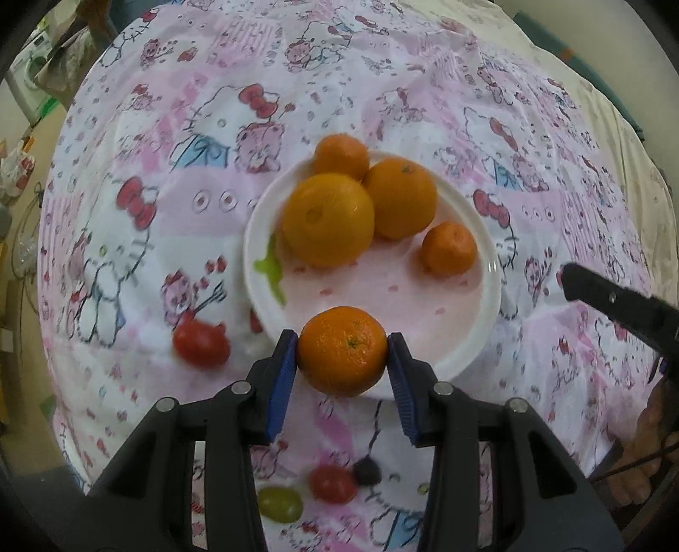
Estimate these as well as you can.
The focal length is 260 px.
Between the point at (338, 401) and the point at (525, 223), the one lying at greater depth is the point at (525, 223).
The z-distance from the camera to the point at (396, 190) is 17.4 centimeters.
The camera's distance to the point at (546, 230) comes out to 23.3 centimeters.
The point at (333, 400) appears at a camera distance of 16.3 centimeters.
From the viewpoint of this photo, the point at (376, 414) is 16.6 centimeters away.
